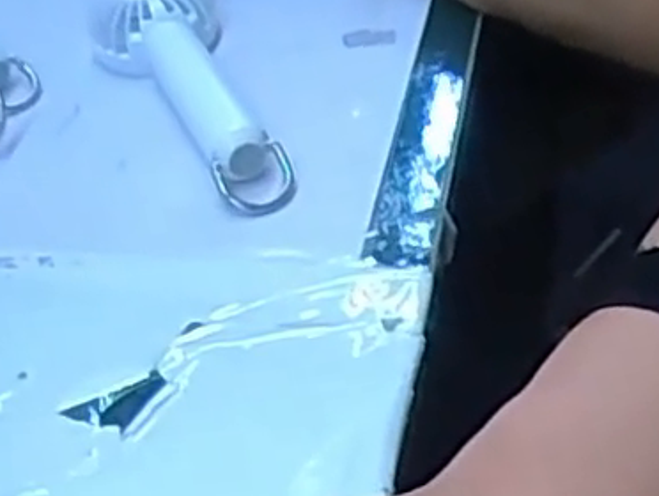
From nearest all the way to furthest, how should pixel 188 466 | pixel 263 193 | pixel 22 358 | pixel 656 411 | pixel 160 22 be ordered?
pixel 656 411 → pixel 188 466 → pixel 22 358 → pixel 263 193 → pixel 160 22

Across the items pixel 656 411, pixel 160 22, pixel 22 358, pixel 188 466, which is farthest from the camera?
pixel 160 22

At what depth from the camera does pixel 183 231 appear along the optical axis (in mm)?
415

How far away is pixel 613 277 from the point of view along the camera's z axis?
0.282 metres

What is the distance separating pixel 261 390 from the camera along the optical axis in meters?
0.355

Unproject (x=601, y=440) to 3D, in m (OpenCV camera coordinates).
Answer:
(0.060, 0.043, 0.255)

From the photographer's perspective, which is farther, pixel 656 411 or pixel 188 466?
pixel 188 466

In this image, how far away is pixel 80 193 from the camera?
0.437 metres

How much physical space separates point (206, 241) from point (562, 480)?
0.635 ft

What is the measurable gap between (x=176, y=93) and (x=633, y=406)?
26.3cm

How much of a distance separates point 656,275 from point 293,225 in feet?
0.523

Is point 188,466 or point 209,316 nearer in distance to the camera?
point 188,466

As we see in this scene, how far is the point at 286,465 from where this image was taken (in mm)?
332

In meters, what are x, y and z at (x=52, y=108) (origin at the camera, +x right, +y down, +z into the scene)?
(-0.122, -0.061, 0.483)

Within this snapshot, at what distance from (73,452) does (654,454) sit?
0.584 feet

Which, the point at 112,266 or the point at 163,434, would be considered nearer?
the point at 163,434

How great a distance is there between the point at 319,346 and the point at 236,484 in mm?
57

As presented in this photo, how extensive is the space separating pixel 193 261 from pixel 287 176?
51mm

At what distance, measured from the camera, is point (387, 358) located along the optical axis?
358 millimetres

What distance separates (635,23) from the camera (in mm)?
448

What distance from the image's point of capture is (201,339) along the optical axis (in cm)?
37.4

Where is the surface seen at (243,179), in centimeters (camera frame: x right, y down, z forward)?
(-3.3, -2.6, 42.2)

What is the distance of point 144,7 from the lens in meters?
0.483
